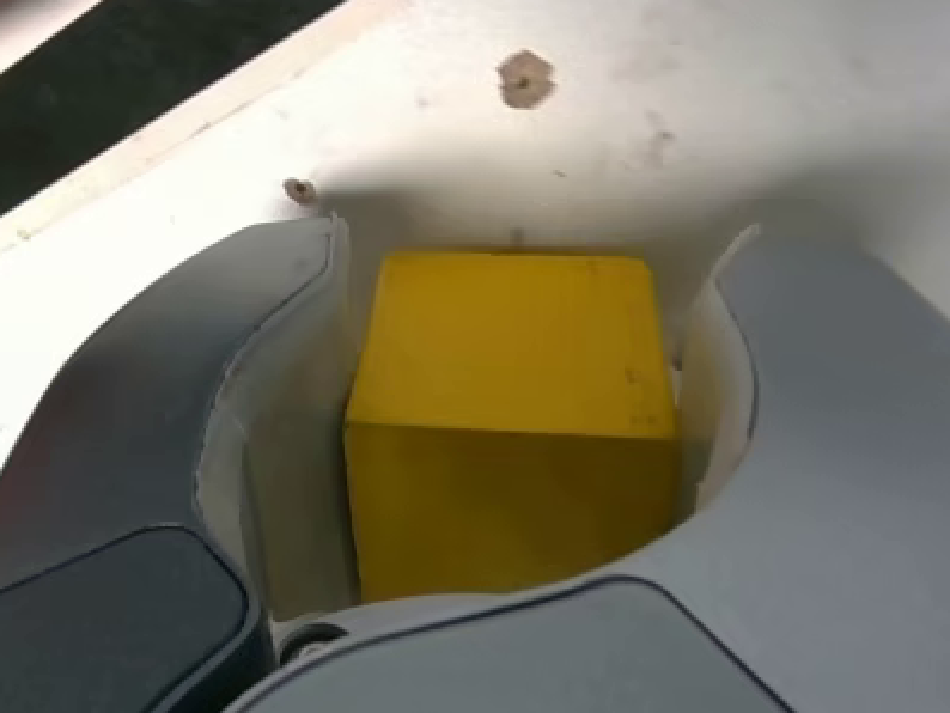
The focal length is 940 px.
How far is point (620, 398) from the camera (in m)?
0.111
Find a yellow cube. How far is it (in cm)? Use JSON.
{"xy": [513, 455], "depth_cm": 11.0}
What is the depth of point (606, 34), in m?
0.127
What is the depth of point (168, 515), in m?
0.076
